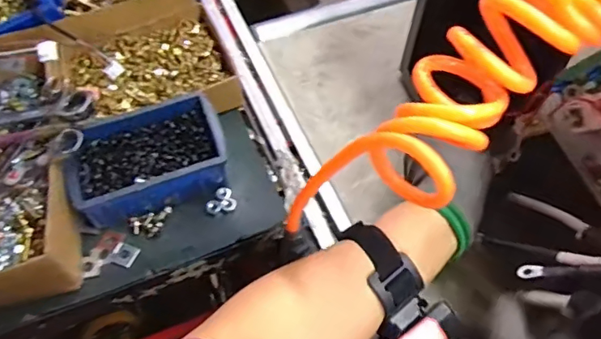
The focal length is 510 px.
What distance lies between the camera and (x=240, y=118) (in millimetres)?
555

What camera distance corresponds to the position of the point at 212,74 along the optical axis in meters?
0.558

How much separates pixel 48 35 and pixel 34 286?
0.909ft

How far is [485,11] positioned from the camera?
0.260 meters

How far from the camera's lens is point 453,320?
36.9cm

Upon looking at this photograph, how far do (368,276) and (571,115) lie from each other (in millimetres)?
226

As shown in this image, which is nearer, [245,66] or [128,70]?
[128,70]

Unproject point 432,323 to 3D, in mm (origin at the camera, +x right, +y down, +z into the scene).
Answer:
(94, 110, 368)

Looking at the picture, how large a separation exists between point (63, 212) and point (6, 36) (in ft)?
0.680

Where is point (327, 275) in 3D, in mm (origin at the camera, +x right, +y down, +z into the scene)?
(18, 72, 347)

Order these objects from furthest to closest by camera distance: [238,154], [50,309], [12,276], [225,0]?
1. [225,0]
2. [238,154]
3. [50,309]
4. [12,276]

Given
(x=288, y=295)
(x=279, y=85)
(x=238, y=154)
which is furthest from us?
(x=279, y=85)

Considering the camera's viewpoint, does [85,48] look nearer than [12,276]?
No

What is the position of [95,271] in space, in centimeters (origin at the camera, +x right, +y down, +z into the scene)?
(-18.5, 9.2, 45.6)

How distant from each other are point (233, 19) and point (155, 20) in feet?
0.399

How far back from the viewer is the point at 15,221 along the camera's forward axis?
0.455 metres

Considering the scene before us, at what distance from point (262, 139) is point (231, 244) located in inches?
5.07

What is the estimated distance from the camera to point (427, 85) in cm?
26.6

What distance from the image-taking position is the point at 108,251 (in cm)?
46.3

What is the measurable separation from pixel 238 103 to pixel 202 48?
77 millimetres

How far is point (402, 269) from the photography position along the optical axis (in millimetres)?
356

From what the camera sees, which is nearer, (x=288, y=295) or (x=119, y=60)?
(x=288, y=295)

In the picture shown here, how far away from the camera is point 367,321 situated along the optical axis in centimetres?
35.1
